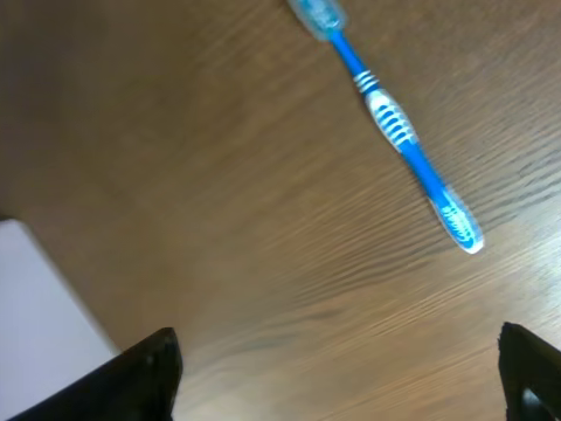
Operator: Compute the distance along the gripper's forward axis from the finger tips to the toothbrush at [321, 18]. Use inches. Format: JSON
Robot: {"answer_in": 7}
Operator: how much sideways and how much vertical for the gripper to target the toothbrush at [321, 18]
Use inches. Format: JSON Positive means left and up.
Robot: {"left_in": 0, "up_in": 3}
